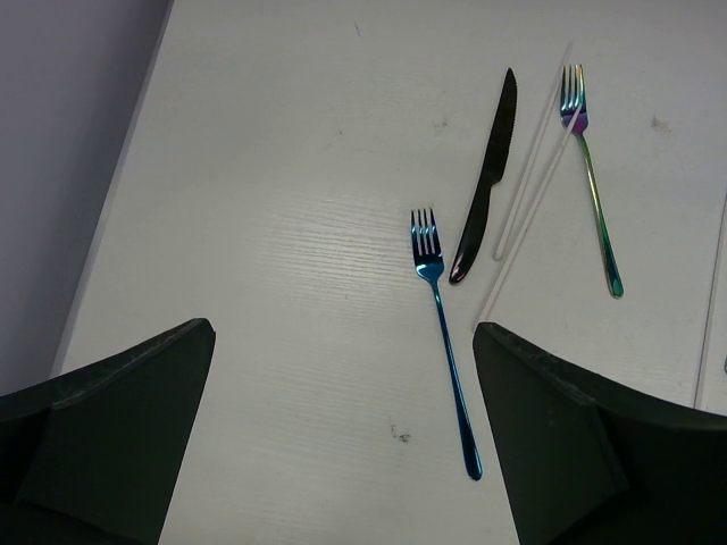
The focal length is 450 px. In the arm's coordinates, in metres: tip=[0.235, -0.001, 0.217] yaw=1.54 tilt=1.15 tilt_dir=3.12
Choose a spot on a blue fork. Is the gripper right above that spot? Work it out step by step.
Blue fork: pixel (425, 237)
Going straight down, the gripper lands at: (359, 372)
Error right in the picture ≈ 0.055 m
Error up in the picture ≈ 0.110 m
Picture right, in the arm's axes = (cos(yaw), sin(yaw)) = (cos(1.54), sin(1.54)) = (0.031, 1.000)
Picture up, in the arm's axes = (-sin(yaw), cos(yaw)) = (-1.000, 0.031)
Move = error right × picture right + error up × picture up = 0.055 × (0.031, 1.000) + 0.110 × (-1.000, 0.031) = (-0.108, 0.058) m
Goal = tip + move = (0.235, -0.001) + (-0.108, 0.058) = (0.127, 0.057) m
Distance to move = √((-0.108)² + 0.058²) = 0.123 m
Lined up (within 0.02 m)? 0.123 ≥ 0.02, so no
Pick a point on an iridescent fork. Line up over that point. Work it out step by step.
Iridescent fork: pixel (574, 85)
Going straight down, the gripper lands at: (359, 372)
Error right in the picture ≈ 0.196 m
Error up in the picture ≈ 0.258 m
Picture right, in the arm's axes = (cos(yaw), sin(yaw)) = (cos(1.54), sin(1.54)) = (0.031, 1.000)
Picture up, in the arm's axes = (-sin(yaw), cos(yaw)) = (-1.000, 0.031)
Move = error right × picture right + error up × picture up = 0.196 × (0.031, 1.000) + 0.258 × (-1.000, 0.031) = (-0.252, 0.204) m
Goal = tip + move = (0.235, -0.001) + (-0.252, 0.204) = (-0.017, 0.203) m
Distance to move = √((-0.252)² + 0.204²) = 0.324 m
Lined up to begin with (within 0.02 m)? 0.324 ≥ 0.02, so no
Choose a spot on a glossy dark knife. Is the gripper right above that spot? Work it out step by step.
Glossy dark knife: pixel (501, 135)
Going straight down, the gripper lands at: (359, 372)
Error right in the picture ≈ 0.126 m
Error up in the picture ≈ 0.206 m
Picture right, in the arm's axes = (cos(yaw), sin(yaw)) = (cos(1.54), sin(1.54)) = (0.031, 1.000)
Picture up, in the arm's axes = (-sin(yaw), cos(yaw)) = (-1.000, 0.031)
Move = error right × picture right + error up × picture up = 0.126 × (0.031, 1.000) + 0.206 × (-1.000, 0.031) = (-0.202, 0.132) m
Goal = tip + move = (0.235, -0.001) + (-0.202, 0.132) = (0.033, 0.131) m
Distance to move = √((-0.202)² + 0.132²) = 0.241 m
Lined up (within 0.02 m)? 0.241 ≥ 0.02, so no
